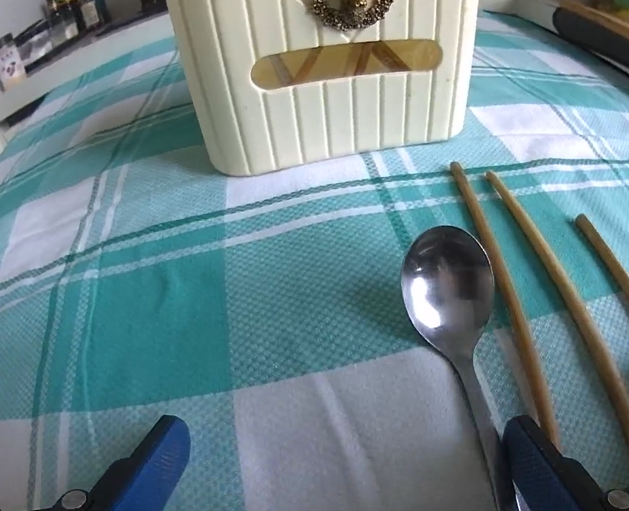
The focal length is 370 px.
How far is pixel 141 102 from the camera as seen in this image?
335 millimetres

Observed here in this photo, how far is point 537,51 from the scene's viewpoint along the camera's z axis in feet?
1.247

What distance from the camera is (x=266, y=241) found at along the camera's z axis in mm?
172

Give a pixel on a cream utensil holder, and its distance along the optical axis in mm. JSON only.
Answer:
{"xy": [328, 56], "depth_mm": 165}

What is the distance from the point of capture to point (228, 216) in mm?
185

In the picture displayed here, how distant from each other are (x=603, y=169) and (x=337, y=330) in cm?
21.5

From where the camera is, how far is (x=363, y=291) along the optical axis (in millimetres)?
144

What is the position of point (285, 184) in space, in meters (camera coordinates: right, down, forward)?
(-0.016, -0.038, 0.197)

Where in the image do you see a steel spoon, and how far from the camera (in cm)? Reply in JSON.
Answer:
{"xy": [446, 288], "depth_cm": 12.4}

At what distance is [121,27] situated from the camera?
20.96 inches

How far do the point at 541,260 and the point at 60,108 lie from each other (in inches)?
23.07

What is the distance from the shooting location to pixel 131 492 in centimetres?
6.8

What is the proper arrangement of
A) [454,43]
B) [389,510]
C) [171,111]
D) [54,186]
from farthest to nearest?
[171,111] → [54,186] → [454,43] → [389,510]

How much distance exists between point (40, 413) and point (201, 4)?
0.189 meters

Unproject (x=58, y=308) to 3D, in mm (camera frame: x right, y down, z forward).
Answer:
(-132, 21, 159)

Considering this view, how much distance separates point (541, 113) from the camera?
0.246 m

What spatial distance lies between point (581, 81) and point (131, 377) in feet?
1.573

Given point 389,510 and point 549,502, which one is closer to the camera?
point 549,502

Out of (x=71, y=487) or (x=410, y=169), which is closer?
(x=71, y=487)
